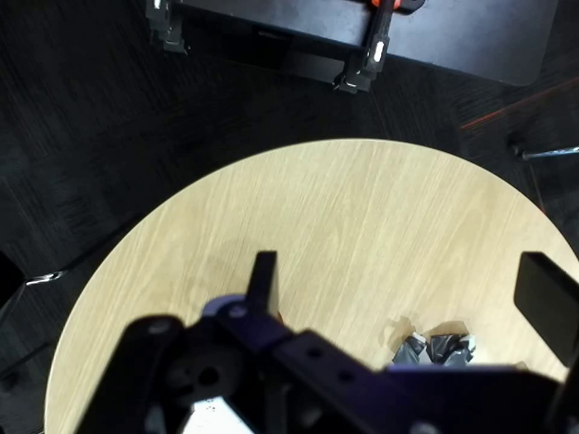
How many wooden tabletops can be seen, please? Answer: One
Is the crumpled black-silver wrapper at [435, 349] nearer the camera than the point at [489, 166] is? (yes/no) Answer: yes
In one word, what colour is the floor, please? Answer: Black
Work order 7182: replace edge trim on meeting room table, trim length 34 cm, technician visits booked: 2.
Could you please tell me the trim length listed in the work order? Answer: 34 cm
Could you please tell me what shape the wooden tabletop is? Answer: Round
